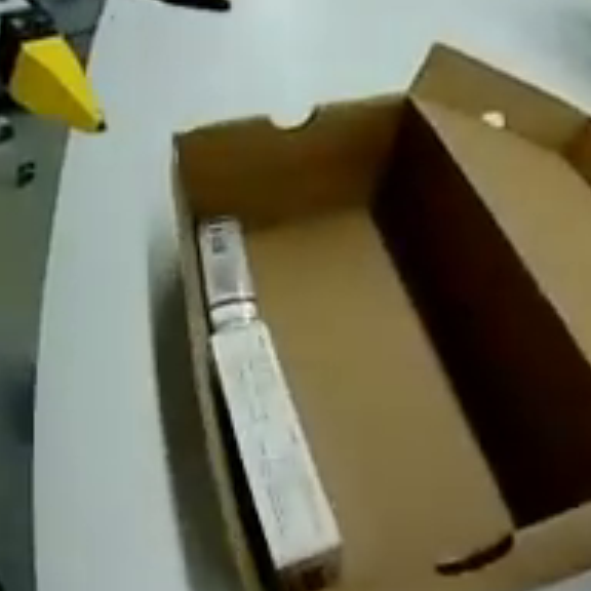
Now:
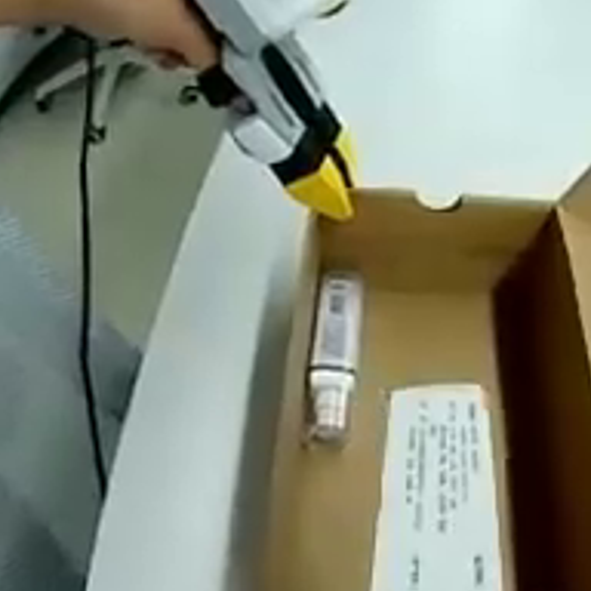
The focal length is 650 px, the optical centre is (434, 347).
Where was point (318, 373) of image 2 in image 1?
[218, 311]
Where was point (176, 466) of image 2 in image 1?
[99, 453]
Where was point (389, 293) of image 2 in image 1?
[269, 228]
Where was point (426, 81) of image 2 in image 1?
[250, 55]
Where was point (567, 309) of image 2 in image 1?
[448, 174]
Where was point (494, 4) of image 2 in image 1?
out of view
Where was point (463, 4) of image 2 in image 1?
out of view
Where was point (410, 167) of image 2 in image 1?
hidden
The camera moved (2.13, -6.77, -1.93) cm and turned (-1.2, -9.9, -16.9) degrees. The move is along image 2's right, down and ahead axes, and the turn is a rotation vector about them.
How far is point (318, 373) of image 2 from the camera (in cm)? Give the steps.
Same point in image 1: (218, 311)
Lens distortion: too large to triangulate
Depth by eye ≈ 37.9 cm
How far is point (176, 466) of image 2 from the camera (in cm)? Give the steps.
Same point in image 1: (99, 453)
Lens distortion: too large to triangulate
Depth by eye ≈ 36.4 cm
